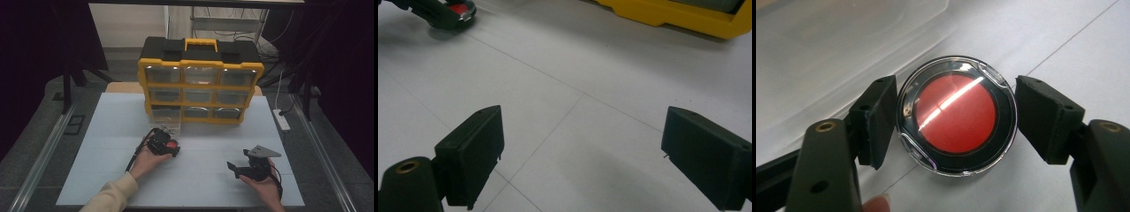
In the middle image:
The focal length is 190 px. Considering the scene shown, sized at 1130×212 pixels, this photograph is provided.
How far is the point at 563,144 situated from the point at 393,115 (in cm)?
15.8

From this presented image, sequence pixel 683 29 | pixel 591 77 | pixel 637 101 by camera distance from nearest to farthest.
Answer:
pixel 637 101, pixel 591 77, pixel 683 29

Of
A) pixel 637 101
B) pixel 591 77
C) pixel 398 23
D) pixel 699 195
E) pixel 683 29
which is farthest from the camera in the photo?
pixel 398 23

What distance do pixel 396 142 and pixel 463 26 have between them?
166 mm

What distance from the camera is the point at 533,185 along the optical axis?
128 millimetres

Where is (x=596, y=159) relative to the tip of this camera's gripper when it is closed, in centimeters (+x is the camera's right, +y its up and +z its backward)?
(1.4, -3.1, -2.3)

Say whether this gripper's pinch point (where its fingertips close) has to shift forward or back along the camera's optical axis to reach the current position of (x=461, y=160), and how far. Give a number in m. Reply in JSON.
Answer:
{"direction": "back", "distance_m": 0.053}

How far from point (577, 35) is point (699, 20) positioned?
12.2cm

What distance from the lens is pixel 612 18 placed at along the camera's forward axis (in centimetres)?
23.5

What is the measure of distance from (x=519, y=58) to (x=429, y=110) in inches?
3.86

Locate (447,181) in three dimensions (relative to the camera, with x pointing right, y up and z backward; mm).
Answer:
(-37, -24, -61)

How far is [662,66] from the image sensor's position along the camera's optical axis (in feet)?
0.600

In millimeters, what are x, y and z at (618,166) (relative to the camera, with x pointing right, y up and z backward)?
(37, -42, -131)

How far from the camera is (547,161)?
137 millimetres

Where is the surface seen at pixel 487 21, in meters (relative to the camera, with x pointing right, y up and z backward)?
(-0.102, 0.112, -0.254)

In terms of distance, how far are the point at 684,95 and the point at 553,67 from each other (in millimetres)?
121

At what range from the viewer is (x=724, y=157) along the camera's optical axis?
0.063 metres

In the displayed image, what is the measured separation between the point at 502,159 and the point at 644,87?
133mm

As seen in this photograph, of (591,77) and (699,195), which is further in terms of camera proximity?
(591,77)

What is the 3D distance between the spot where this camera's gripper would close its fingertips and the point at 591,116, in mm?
46

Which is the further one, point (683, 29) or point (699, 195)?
point (683, 29)

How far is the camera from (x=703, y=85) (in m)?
0.166

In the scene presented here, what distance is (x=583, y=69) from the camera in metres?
0.189

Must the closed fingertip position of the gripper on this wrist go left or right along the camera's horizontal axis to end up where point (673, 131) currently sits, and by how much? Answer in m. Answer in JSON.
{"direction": "right", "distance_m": 0.040}

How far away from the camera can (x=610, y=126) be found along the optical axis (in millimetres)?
150

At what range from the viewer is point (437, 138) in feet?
0.506

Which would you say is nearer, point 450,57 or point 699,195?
point 699,195
